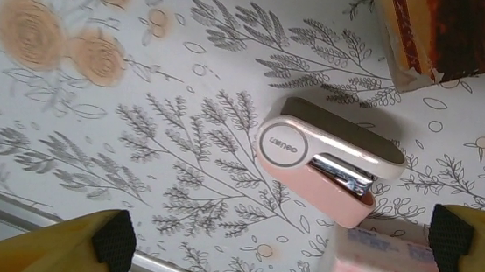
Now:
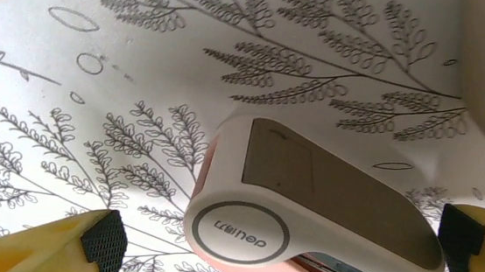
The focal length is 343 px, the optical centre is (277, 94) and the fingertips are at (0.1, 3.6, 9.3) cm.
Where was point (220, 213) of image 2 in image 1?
[272, 132]
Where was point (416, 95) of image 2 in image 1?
[367, 79]
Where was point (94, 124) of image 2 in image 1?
[197, 104]
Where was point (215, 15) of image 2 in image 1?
[261, 41]
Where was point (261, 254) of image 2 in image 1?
[295, 158]
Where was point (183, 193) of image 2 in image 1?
[242, 148]
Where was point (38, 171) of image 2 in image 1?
[163, 136]
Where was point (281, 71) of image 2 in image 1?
[294, 68]
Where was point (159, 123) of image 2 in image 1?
[231, 102]
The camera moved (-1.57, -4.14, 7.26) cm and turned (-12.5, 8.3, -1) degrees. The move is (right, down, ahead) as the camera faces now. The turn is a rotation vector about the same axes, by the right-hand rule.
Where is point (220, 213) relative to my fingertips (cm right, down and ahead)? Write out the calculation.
Same point in image 1: (272, 132)
Lens distortion: small
Without the rotation = (272, 132) rotated by (12.5, -8.3, 1) degrees = (222, 56)
Disparity in y = 56 - 213 = -157 px
Pixels from centre = 56 - 94 = -38 px
Depth = (focal length * move down - pixels from centre * move ahead) / disparity = (343 * (-4.14) - (-38) * 7.26) / (-157) = (-1420.02 - (-275.88)) / (-157) = -1144.14 / (-157) = 7.3 cm
Right of the camera = (x - centre x) * depth / focal length = (220 - 277) * 7.3 / 343 = -1.2 cm
Down from the camera = (y - centre y) * depth / focal length = (213 - 94) * 7.3 / 343 = 2.5 cm
From the fingertips = (right, down, depth) - fingertips = (-1.2, 2.5, 7.3) - (0.1, 3.6, 9.3) = (-1.3, -1.1, -2.0) cm
Between the fingers? no
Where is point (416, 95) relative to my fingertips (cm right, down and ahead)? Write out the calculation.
Same point in image 1: (367, 79)
Lens distortion: small
Without the rotation = (367, 79) rotated by (12.5, -8.3, 1) degrees = (318, 5)
Disparity in x = 318 - 416 = -98 px
Pixels from centre = 318 - 277 = 41 px
Depth = (focal length * move right - pixels from centre * move ahead) / disparity = (343 * (-1.57) - 41 * 7.26) / (-98) = (-538.51 - 297.66) / (-98) = -836.17 / (-98) = 8.5 cm
Right of the camera = (x - centre x) * depth / focal length = (416 - 277) * 8.5 / 343 = 3.4 cm
Down from the camera = (y - centre y) * depth / focal length = (95 - 94) * 8.5 / 343 = 0.0 cm
From the fingertips = (right, down, depth) - fingertips = (3.4, 0.0, 8.5) - (0.1, 3.6, 9.3) = (3.3, -3.6, -0.8) cm
Between the fingers? no
